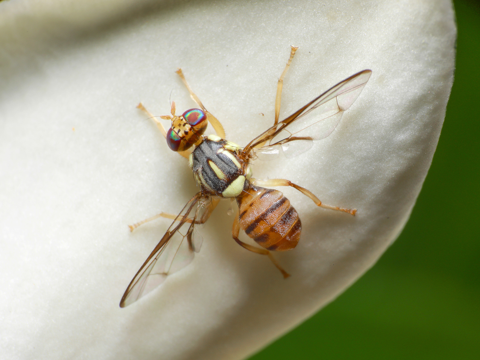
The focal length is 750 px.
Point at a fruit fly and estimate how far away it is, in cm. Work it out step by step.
Location: (239, 181)
Opposite edges: (120, 304), (369, 70)
Size in the image = √((369 - 120)² + (304 - 70)²) = 342 px
Actual size ≈ 1.5 cm
Depth = focal length × actual size / size in the image = 750 × 1.5 / 342 = 3.3 cm
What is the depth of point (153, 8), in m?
0.030
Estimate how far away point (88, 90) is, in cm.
3.2
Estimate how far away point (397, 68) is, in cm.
2.9
